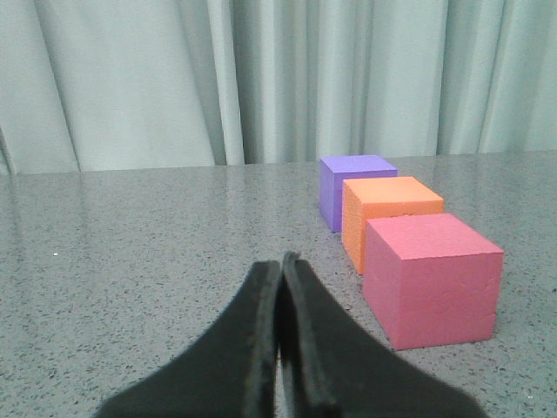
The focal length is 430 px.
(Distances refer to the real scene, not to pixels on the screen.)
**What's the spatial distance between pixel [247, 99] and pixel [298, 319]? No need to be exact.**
0.60m

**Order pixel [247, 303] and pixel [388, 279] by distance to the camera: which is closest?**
Pixel [247, 303]

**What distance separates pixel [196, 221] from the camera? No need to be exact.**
0.44m

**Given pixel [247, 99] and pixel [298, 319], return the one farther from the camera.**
Pixel [247, 99]

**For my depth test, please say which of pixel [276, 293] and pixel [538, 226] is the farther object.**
Pixel [538, 226]

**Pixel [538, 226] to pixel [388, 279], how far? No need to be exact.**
0.24m

